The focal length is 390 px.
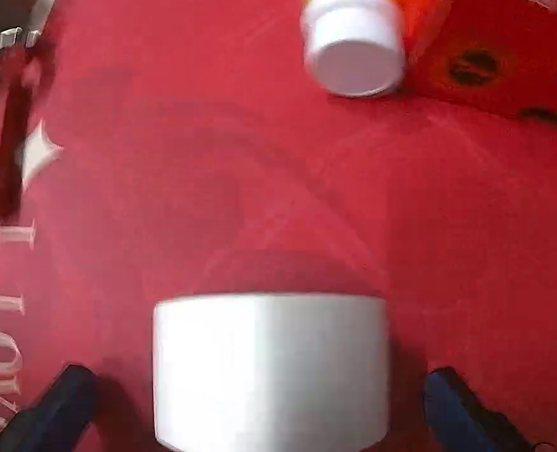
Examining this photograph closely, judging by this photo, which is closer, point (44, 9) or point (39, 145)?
point (39, 145)

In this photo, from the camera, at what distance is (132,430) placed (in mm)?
99

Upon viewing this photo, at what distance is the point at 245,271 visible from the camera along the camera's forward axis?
11.5 cm

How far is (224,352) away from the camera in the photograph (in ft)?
0.199

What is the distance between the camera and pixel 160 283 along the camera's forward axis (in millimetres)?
113

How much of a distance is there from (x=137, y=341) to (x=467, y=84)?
0.142 meters

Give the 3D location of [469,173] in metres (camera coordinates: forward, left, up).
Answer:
(0.130, -0.069, 0.020)

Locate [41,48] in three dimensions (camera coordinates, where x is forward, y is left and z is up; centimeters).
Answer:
(14.2, 10.6, 8.4)

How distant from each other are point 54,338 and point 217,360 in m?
0.077

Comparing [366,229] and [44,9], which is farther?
[44,9]

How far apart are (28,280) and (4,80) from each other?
0.280 feet

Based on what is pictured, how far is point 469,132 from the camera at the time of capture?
5.33 inches

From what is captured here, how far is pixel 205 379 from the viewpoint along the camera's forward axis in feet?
0.199

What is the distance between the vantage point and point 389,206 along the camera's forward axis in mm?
124

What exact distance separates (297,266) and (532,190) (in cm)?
9.9

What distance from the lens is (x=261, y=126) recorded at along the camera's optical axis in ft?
0.429

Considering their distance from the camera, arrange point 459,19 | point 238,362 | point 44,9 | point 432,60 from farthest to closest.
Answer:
1. point 44,9
2. point 432,60
3. point 459,19
4. point 238,362
